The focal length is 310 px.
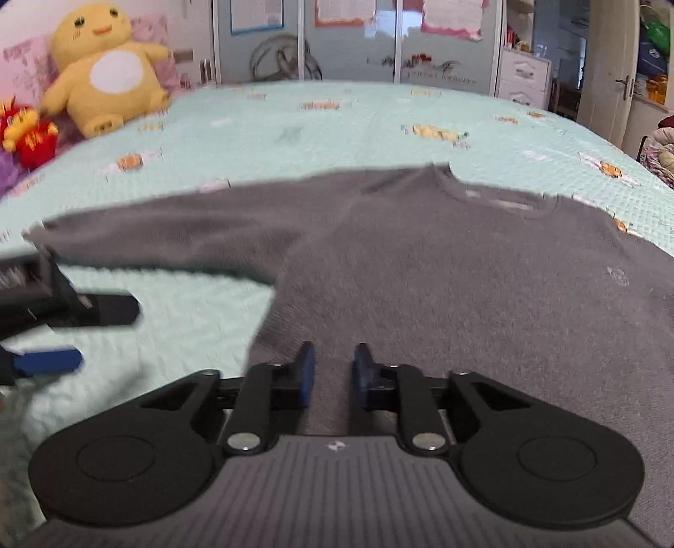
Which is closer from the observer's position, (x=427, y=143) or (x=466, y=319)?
(x=466, y=319)

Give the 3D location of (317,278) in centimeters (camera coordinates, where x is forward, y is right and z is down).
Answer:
(19.4, -1.3, 0.1)

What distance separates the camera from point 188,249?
23.5cm

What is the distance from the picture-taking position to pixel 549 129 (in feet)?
2.41

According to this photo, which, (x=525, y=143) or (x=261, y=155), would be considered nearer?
(x=261, y=155)

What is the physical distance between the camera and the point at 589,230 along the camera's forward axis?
0.27 m

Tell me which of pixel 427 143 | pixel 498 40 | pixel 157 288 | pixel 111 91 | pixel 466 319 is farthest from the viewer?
pixel 498 40

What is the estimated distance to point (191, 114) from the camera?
760 mm

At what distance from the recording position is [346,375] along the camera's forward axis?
14.3 cm

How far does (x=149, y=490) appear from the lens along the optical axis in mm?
36

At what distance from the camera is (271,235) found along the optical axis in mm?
224

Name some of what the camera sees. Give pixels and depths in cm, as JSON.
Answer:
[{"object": "grey long-sleeved sweater", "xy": [442, 274], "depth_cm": 21.4}, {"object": "yellow plush toy", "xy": [105, 80], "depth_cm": 69.4}]

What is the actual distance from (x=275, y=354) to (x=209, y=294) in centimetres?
9.0

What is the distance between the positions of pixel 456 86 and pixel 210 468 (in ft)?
7.53

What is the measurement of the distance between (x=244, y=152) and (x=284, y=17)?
2006 millimetres

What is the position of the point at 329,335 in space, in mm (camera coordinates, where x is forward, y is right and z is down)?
(168, -5, 32)

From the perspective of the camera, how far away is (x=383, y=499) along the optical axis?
40 millimetres

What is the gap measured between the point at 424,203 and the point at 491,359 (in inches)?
6.95
